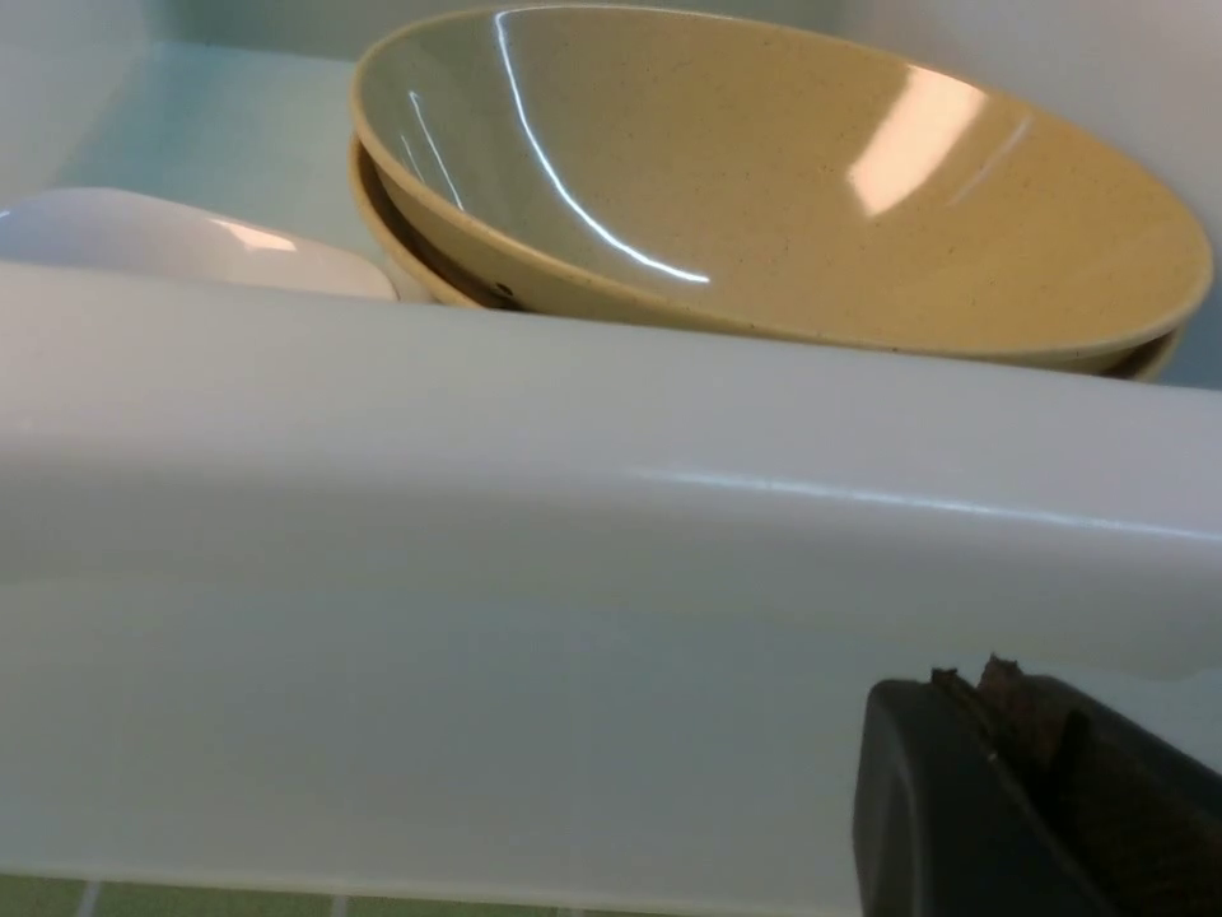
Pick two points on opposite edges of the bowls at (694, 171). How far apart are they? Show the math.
True span ~ 20.9 cm
Endpoints: (355, 134), (1202, 227)
Span in pixels = sqrt((1202 - 355)**2 + (227 - 134)**2) = 852 px
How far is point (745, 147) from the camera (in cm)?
40.8
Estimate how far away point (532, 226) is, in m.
0.39
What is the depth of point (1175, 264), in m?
0.28
